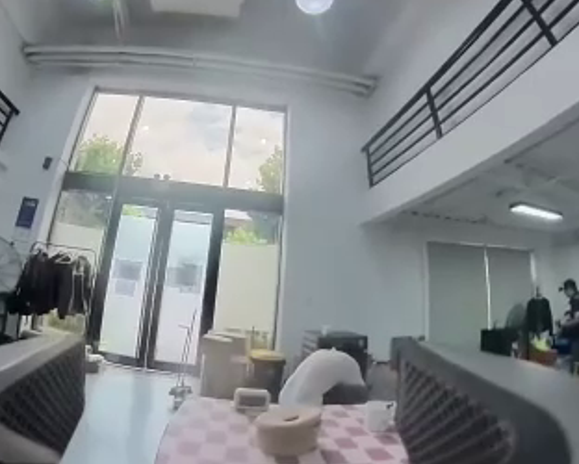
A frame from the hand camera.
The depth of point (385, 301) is 4.17 meters.
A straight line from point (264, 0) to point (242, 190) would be 3.27 meters long.
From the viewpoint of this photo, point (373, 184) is 4.30 meters away.
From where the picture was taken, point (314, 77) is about 4.33 meters away.
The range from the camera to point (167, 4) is 3.11 meters.
